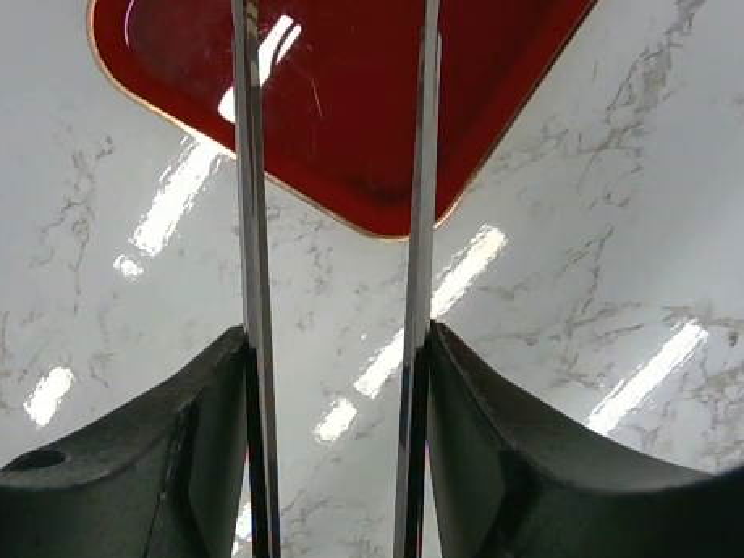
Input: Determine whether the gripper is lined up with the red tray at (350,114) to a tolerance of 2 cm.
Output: No.
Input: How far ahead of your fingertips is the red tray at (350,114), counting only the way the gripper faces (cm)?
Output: 14.3 cm.
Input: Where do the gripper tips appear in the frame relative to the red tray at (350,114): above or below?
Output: Below.
